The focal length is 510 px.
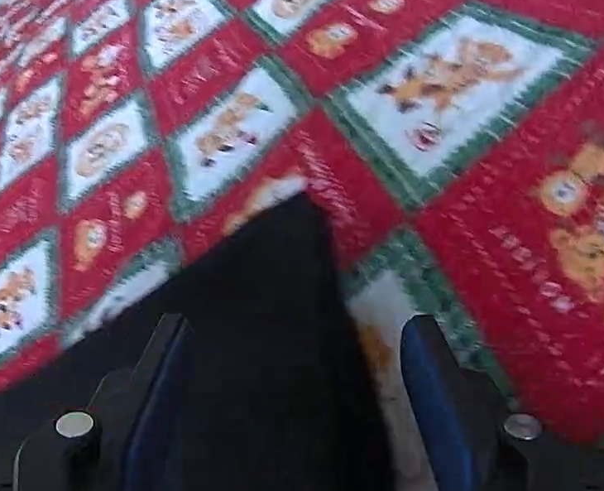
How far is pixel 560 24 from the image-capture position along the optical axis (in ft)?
0.557

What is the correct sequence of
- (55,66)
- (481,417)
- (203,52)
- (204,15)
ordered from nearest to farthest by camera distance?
(481,417) → (203,52) → (204,15) → (55,66)

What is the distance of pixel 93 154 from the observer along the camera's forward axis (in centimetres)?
36.4

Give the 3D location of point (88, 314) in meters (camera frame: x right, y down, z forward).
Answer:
(-0.116, 0.040, 0.262)

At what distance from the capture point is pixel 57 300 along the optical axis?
0.285 m

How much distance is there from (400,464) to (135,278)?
179mm

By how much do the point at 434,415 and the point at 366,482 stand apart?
0.143 feet

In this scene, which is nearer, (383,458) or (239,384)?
(383,458)

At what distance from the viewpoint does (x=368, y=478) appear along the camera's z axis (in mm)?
122

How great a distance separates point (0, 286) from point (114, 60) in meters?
0.249

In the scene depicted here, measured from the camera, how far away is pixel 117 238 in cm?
28.7

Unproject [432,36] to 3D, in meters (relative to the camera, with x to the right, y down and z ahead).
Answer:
(0.063, -0.099, 0.224)

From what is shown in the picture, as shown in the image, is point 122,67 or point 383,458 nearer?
point 383,458

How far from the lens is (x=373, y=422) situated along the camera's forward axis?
130mm

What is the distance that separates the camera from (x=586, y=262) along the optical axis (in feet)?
0.372

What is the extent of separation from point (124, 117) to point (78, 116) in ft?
0.269

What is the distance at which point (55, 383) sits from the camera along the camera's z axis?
8.38 inches

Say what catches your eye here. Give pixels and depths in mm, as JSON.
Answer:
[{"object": "pants", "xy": [272, 337], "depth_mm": 160}]
